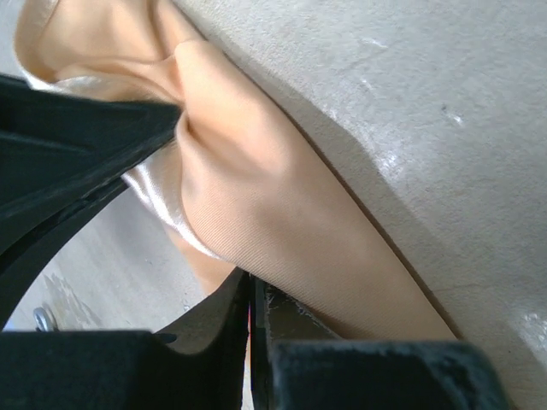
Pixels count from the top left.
Answer this for the image: the spot at pixel [278, 155] closer to the camera than the spot at pixel [120, 208]?

Yes

Tell me the distance from the viewpoint to the spot at pixel [213, 336].

7.7 cm from the camera.

Check whether the distance from the camera to the spot at pixel [149, 310] exceeds 9.9 cm.

Yes

How far is the spot at pixel [235, 69] from where the picture was taken?

Approximately 13.2 cm.

